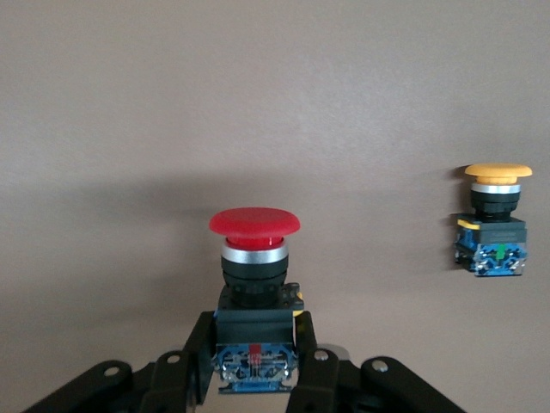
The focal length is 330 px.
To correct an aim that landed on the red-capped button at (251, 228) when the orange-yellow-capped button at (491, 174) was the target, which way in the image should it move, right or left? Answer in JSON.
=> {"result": "right"}
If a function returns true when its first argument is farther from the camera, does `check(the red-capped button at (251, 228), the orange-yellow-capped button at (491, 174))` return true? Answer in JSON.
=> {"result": "no"}
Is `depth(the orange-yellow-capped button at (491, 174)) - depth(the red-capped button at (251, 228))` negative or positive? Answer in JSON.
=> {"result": "positive"}
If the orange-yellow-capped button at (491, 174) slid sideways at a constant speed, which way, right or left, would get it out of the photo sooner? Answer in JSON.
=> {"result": "right"}
